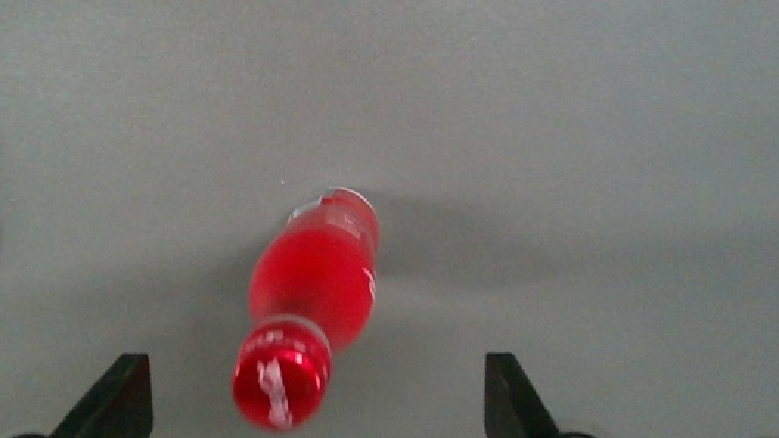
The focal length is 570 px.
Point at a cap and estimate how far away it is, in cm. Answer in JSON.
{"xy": [284, 363], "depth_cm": 14.0}
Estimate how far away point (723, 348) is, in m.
0.329
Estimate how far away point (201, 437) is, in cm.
34.9
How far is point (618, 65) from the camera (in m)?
0.312
